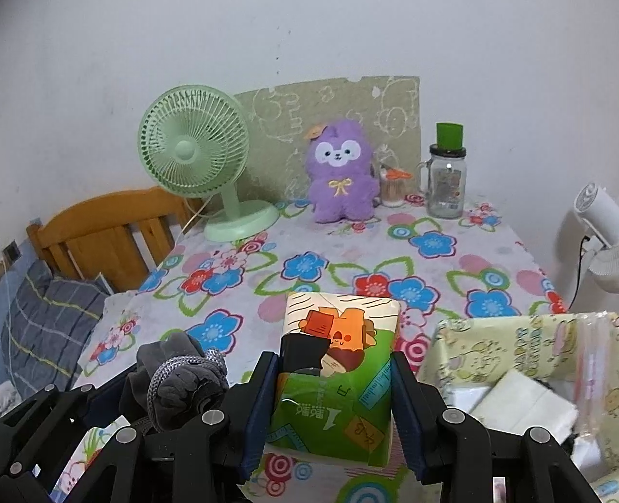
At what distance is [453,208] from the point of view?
0.52 meters

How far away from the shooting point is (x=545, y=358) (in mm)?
192

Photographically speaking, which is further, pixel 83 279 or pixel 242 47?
pixel 83 279

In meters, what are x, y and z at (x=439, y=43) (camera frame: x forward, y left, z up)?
(0.479, -0.261, 0.458)

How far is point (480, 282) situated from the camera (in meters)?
0.37

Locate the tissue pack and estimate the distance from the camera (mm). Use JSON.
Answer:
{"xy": [340, 379], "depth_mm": 102}

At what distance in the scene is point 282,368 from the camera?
4.31 inches

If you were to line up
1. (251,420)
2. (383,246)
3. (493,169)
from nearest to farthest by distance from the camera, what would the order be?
1. (251,420)
2. (383,246)
3. (493,169)

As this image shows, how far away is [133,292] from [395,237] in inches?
24.40

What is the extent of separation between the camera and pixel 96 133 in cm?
67.4

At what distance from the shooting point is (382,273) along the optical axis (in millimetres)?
423

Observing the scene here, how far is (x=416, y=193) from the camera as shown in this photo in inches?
26.19

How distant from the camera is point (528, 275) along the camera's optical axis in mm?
364

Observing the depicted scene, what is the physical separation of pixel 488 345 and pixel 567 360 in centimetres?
10.1

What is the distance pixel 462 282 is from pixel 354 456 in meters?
0.35

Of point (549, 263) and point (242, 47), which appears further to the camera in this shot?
point (549, 263)

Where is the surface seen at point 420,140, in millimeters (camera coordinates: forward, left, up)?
(605, -244, 257)

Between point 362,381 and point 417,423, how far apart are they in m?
0.03
